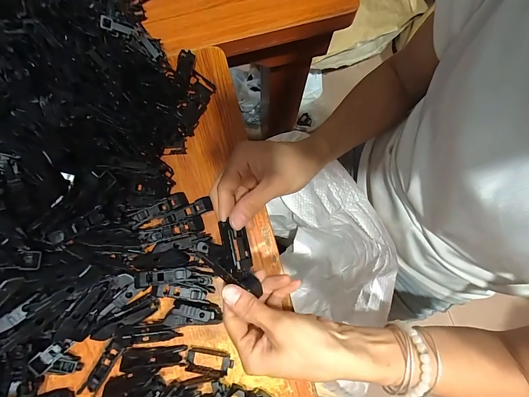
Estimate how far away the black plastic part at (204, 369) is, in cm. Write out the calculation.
Opposite edges: (185, 357), (233, 366)
Actual size ≈ 5.4 cm
Size in the image = √((233 − 185)² + (366 − 357)²) = 49 px
Focal length ≈ 290 px
Depth = focal length × actual size ÷ size in the image = 290 × 5.4 ÷ 49 = 32.0 cm
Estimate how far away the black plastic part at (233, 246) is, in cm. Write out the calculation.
Opposite edges: (228, 221), (238, 270)
Actual size ≈ 4.5 cm
Size in the image = √((238 − 228)² + (270 − 221)²) = 50 px
Depth = focal length × actual size ÷ size in the image = 290 × 4.5 ÷ 50 = 26.1 cm
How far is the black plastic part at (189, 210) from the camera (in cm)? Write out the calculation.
Opposite edges: (160, 222), (211, 203)
Actual size ≈ 6.4 cm
Size in the image = √((211 − 160)² + (222 − 203)²) = 54 px
Depth = focal length × actual size ÷ size in the image = 290 × 6.4 ÷ 54 = 34.4 cm
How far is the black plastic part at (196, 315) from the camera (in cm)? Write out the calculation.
Opposite edges: (163, 319), (221, 314)
Actual size ≈ 6.5 cm
Size in the image = √((221 − 163)² + (319 − 314)²) = 58 px
Depth = focal length × actual size ÷ size in the image = 290 × 6.5 ÷ 58 = 32.5 cm
